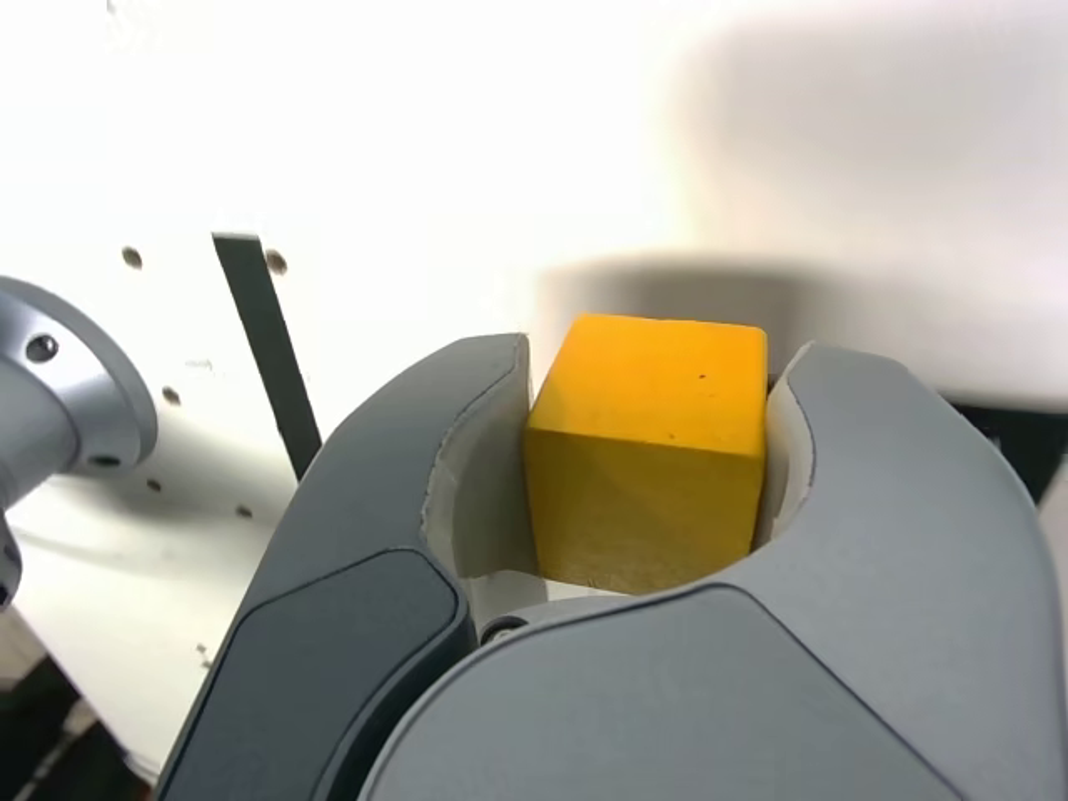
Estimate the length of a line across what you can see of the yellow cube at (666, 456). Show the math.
Real span ≈ 3.7 cm
Endpoints: (525, 448), (763, 463)
Span in the image = √((763 - 525)² + (463 - 448)²) = 238 px
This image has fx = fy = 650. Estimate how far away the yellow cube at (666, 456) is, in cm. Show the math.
Depth = focal length × real span / span in the image = 650 × 3.7 / 238 = 10.1 cm
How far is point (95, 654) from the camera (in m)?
0.478
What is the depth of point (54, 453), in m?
0.277
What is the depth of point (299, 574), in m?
0.074
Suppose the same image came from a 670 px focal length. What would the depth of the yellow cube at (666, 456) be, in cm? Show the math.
Depth = focal length × real span / span in the image = 670 × 3.7 / 238 = 10.4 cm
